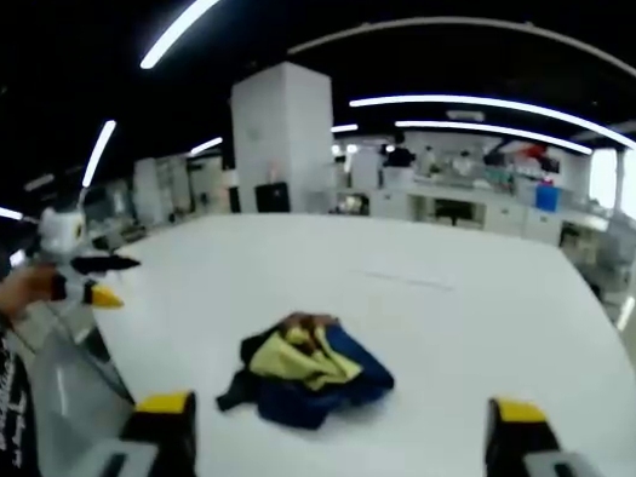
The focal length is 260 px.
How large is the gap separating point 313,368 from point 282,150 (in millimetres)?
2978

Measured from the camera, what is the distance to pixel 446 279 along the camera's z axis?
0.568 metres

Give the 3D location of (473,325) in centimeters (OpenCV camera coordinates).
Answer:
(28.3, 14.9, 38.2)

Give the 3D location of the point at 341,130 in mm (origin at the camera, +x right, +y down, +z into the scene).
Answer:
(545, -2856, 6213)

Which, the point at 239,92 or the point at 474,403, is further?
the point at 239,92

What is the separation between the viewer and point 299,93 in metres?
2.910

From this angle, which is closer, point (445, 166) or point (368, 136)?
point (445, 166)

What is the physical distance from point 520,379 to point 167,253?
4.168 ft

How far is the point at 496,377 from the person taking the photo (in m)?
0.256

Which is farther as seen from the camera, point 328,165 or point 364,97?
point 364,97

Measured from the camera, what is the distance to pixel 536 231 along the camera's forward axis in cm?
170.7

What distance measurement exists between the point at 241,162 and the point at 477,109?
539.7 cm

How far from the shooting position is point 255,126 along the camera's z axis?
3.038 meters

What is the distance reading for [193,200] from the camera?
19.728ft

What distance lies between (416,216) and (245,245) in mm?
2251

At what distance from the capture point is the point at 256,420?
0.247 metres

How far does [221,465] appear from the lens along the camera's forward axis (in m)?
0.180

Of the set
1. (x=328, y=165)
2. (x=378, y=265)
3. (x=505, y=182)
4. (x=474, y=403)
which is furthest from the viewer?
(x=505, y=182)

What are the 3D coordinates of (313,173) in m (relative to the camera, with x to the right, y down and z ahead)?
(-0.071, -0.854, 3.273)

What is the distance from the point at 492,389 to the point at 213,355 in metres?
0.440

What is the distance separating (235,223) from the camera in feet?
4.878

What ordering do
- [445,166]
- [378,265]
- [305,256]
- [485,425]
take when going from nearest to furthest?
[485,425], [378,265], [305,256], [445,166]

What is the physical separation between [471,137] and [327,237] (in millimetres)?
6637
